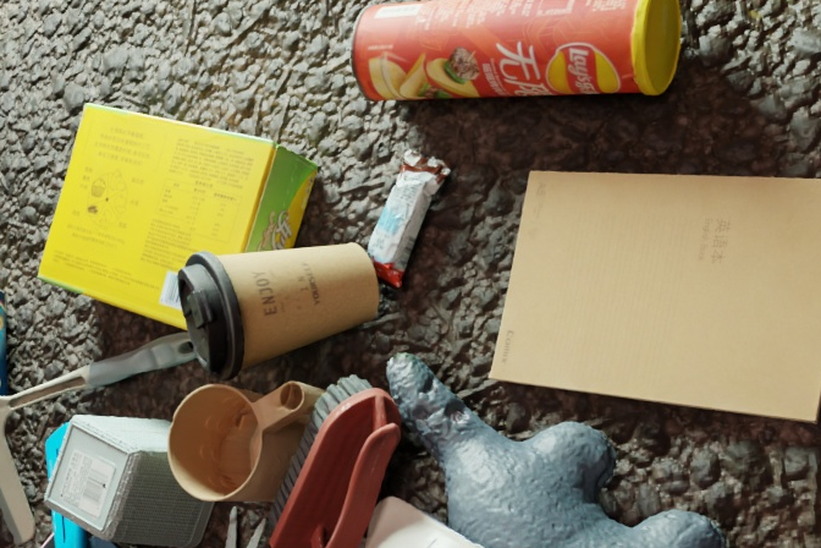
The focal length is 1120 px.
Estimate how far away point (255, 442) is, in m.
0.787
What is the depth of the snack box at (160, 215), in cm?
92.1
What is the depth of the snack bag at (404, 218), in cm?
82.9
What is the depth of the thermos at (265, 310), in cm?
81.0
